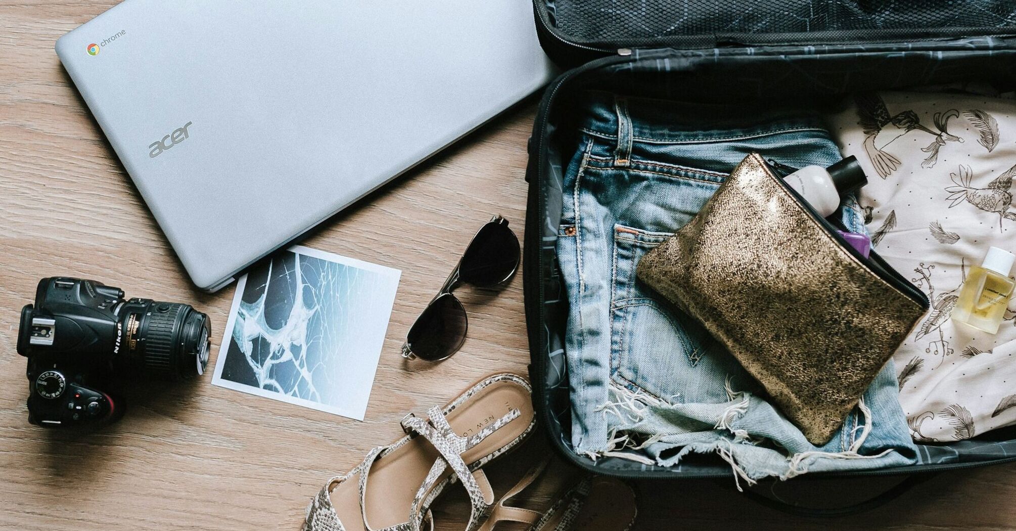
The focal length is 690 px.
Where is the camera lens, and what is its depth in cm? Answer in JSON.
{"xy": [166, 338], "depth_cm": 52.8}
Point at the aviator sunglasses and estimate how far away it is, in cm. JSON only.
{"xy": [447, 307], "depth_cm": 58.6}
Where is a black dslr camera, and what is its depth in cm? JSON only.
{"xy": [100, 348], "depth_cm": 52.3}
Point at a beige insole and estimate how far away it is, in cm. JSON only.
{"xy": [423, 456], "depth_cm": 60.4}
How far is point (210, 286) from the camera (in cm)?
56.4
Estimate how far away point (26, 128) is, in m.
0.589
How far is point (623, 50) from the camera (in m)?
0.521
